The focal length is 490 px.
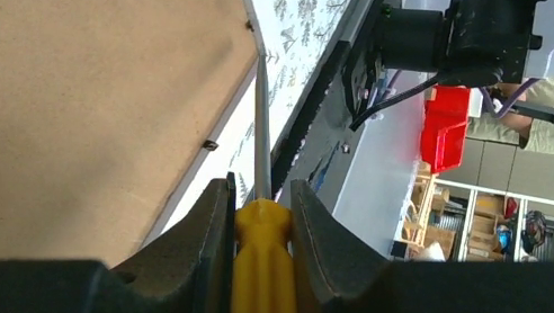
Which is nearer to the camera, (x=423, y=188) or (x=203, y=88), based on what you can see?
(x=203, y=88)

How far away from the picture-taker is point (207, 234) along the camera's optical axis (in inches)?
3.79

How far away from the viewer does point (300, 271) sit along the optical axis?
94 millimetres

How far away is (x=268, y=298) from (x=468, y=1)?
1.379 feet

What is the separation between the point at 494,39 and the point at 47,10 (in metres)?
0.390

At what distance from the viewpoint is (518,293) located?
33 millimetres

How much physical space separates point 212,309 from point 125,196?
0.328ft

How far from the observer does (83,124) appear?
0.466ft

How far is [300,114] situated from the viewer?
37.7 cm

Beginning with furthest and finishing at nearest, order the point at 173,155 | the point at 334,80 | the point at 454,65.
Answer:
the point at 454,65
the point at 334,80
the point at 173,155

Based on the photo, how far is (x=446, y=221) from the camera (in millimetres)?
4206

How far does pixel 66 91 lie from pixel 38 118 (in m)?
0.012

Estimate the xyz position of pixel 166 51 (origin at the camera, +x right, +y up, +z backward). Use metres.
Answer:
(-0.040, 0.038, -0.172)

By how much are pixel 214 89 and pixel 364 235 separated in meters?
0.462

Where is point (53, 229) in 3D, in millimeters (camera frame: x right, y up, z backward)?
(-64, -21, -139)

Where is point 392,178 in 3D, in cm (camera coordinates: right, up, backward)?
(17.7, -3.3, -74.9)

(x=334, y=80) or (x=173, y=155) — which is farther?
(x=334, y=80)

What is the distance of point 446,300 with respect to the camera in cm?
3.3

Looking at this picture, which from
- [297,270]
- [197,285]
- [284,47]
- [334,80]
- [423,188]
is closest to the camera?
[197,285]

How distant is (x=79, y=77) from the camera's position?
137 mm

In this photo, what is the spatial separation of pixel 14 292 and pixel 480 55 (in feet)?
1.486

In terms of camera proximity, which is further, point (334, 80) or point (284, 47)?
point (334, 80)

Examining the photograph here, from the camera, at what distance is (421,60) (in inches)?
18.57
